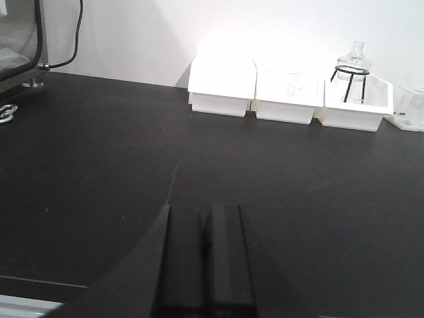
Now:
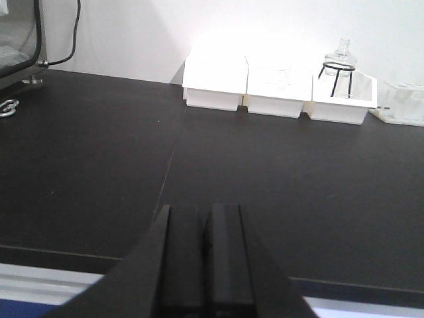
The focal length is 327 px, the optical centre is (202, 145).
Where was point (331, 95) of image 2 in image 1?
[344, 101]
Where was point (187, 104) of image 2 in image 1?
[193, 109]
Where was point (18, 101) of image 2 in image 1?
[16, 106]
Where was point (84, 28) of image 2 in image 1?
[87, 30]
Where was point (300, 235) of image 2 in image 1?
[318, 260]
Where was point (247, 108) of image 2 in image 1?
[256, 113]
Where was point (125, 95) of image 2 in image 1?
[128, 99]
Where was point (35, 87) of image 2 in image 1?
[35, 91]
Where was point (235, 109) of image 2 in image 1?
[243, 115]
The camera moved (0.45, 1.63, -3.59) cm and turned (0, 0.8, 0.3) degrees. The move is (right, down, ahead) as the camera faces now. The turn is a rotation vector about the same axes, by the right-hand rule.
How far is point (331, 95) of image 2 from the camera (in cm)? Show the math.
In image 1: (344, 101)
Lens distortion: small
Corrected for the turn = (344, 101) rotated by (0, -0.8, -0.3) degrees = (338, 101)
Parallax in x = 338 − 331 = 7 px, too small to triangulate
Estimated depth ≈ 83.6 cm
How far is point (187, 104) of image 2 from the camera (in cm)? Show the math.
In image 1: (193, 109)
Lens distortion: small
Corrected for the turn = (193, 109) rotated by (0, -0.8, -0.3) degrees = (188, 109)
Parallax in y = 109 − 104 = 5 px, too small to triangulate
Estimated depth ≈ 83.2 cm
